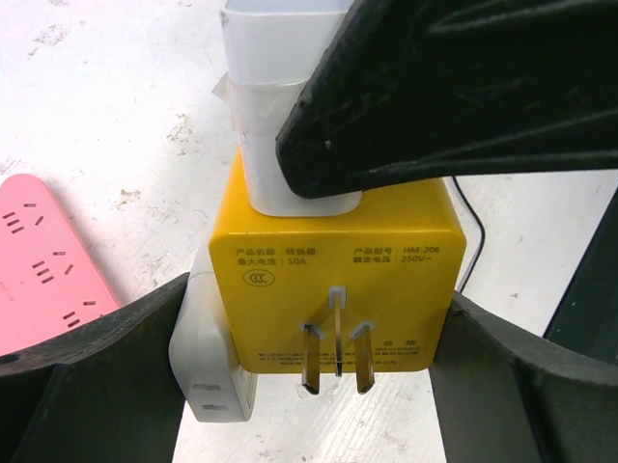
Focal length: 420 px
Estimate how far the spot at (x=499, y=100) lies from the spot at (x=184, y=58) in the physical scene.
(A) 14.3 in (B) 35.1 in (C) 22.4 in
A
Does the spot at (x=499, y=100) sit beyond the 1 in mark from the camera?
(A) Yes (B) No
A
Checking: how far is the spot at (x=154, y=86) from my camera right now?
(A) 6.0 in (B) 14.3 in (C) 9.2 in
B
Which one's further back, the spot at (x=293, y=159) or the spot at (x=113, y=199)?
(A) the spot at (x=293, y=159) (B) the spot at (x=113, y=199)
B
The spot at (x=132, y=84) to the spot at (x=113, y=199), how far?
(A) 4.0 in (B) 6.3 in
A
How far does the spot at (x=452, y=376) lie from the point of view of this shot?
(A) 8.6 in (B) 4.4 in
B
